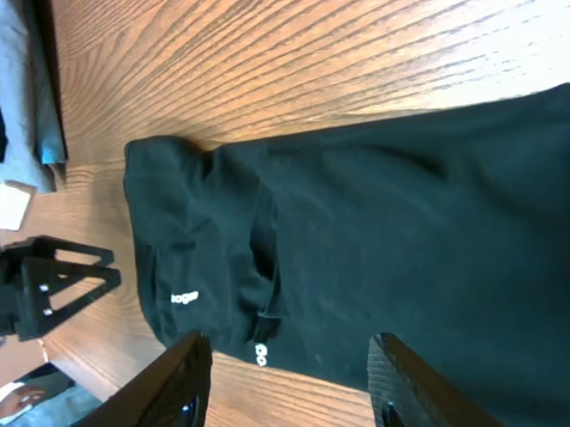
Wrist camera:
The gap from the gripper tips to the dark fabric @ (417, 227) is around 14.0 cm.
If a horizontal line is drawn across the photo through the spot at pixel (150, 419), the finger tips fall above it.
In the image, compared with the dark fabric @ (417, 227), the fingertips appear lower.
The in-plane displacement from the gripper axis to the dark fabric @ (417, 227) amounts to 7.0 cm to the right and 2.6 cm down.
